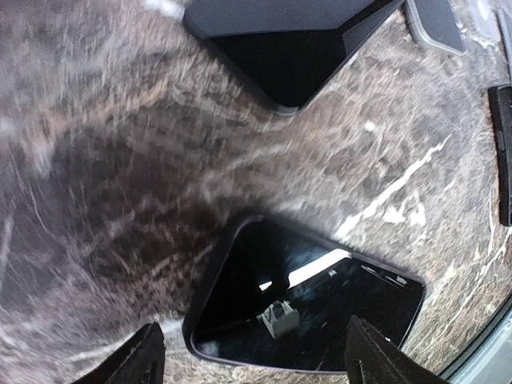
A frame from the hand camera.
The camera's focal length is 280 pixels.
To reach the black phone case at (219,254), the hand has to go left.
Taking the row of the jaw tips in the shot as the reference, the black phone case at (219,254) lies above it.
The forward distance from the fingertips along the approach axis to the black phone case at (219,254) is 0.04 meters.
